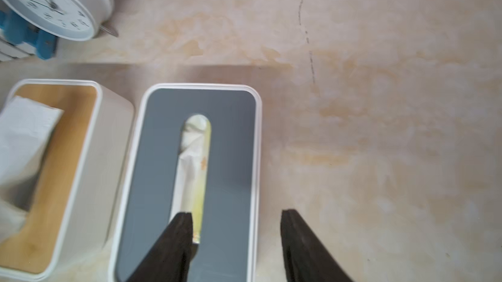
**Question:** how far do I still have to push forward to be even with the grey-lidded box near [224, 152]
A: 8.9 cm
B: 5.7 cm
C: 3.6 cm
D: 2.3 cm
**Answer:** A: 8.9 cm

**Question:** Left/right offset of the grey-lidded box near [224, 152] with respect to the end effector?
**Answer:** 0.9 cm to the left

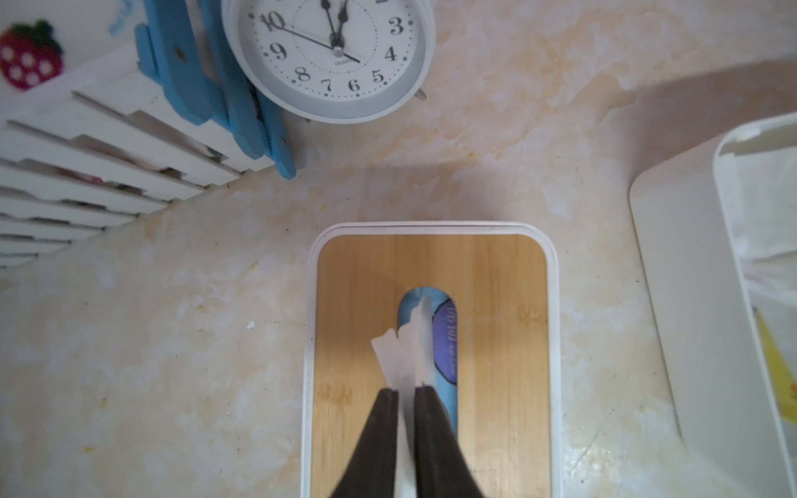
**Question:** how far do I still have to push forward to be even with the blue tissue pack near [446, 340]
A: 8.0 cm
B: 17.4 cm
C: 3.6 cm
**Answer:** C: 3.6 cm

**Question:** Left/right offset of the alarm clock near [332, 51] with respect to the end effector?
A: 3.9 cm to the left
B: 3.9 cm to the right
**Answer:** A: 3.9 cm to the left

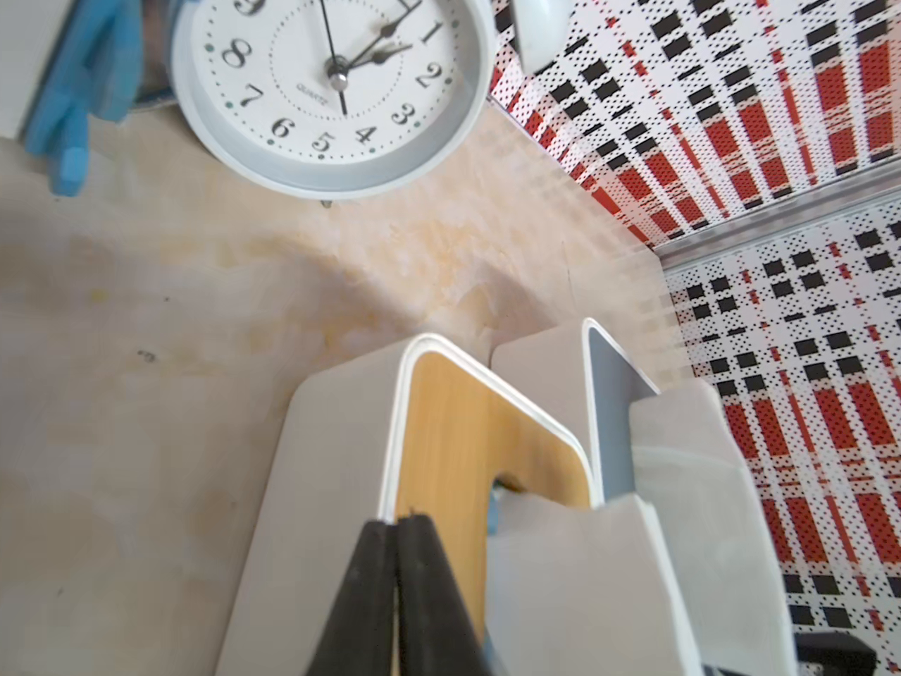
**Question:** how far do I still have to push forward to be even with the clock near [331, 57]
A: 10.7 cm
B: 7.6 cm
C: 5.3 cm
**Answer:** A: 10.7 cm

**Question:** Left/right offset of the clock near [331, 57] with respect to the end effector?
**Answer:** 2.0 cm to the left

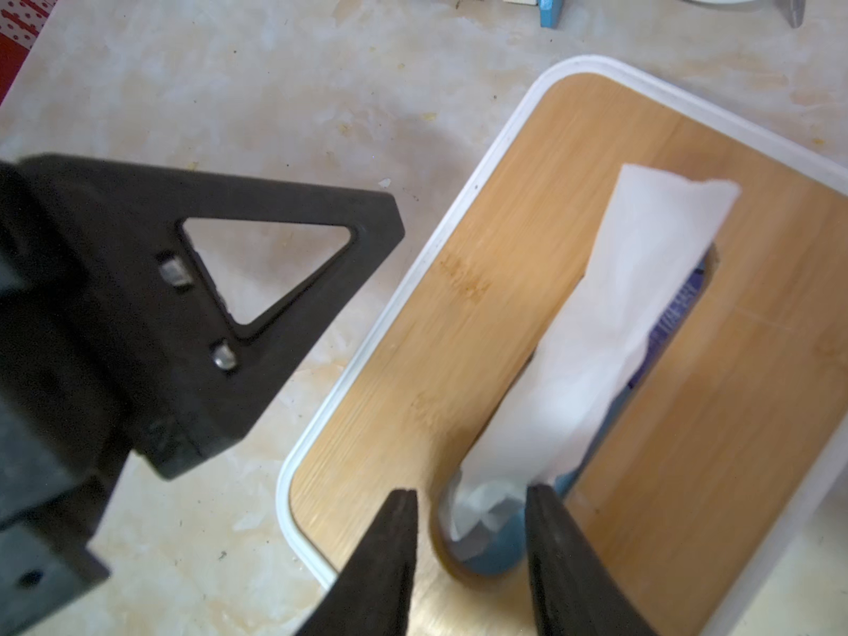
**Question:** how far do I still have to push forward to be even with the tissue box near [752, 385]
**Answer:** 1.6 cm

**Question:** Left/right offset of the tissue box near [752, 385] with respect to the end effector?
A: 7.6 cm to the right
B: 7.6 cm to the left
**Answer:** A: 7.6 cm to the right

